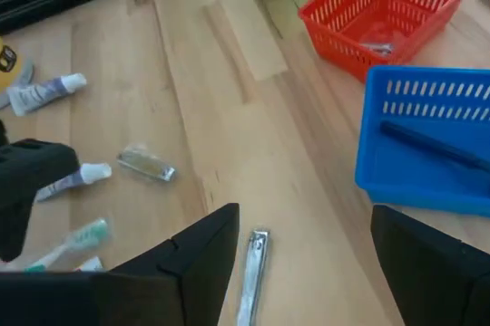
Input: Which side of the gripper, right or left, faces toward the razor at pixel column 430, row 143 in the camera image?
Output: right
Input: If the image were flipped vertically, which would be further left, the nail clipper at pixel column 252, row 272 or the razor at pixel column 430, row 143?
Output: the nail clipper
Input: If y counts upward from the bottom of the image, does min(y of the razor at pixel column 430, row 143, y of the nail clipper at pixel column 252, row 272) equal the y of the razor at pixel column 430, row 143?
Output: no
